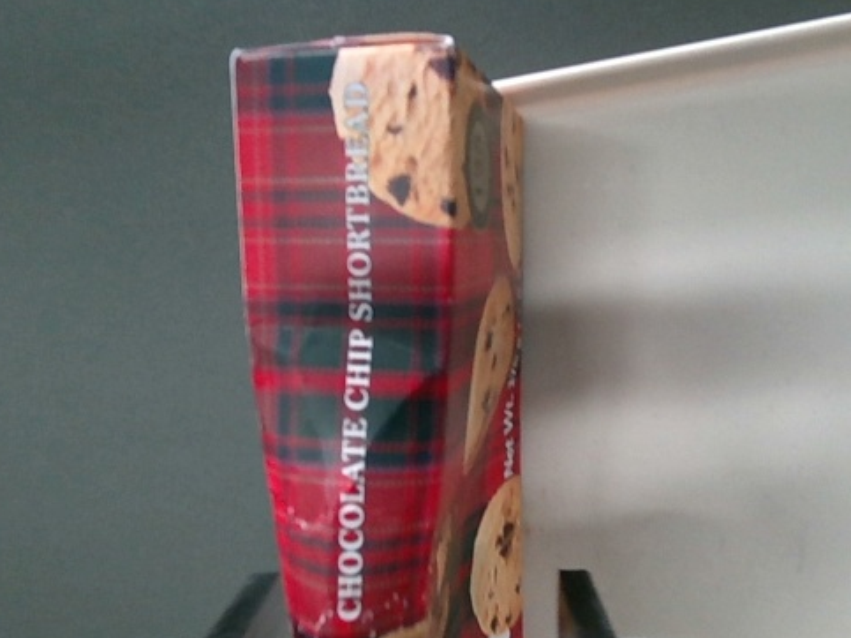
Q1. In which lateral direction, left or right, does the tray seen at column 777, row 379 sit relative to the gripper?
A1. My answer: right.

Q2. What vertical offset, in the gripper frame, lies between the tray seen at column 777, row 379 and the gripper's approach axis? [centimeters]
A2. Target offset 5.1cm up.

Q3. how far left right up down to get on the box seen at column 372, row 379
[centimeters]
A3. Correction is 0.2cm to the left and 6.1cm up.

